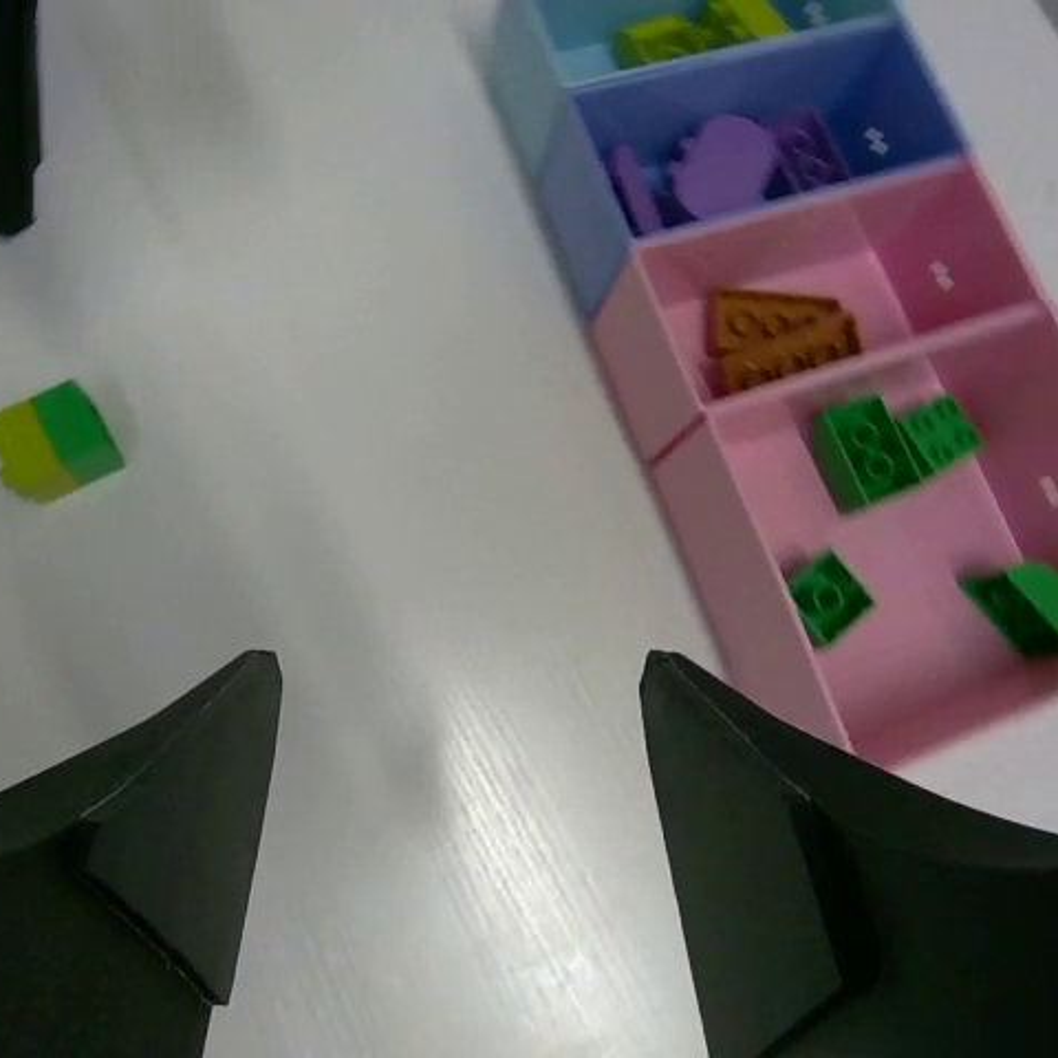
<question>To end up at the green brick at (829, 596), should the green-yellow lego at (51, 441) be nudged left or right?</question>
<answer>right</answer>
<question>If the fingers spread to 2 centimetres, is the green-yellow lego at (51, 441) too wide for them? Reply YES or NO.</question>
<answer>YES</answer>
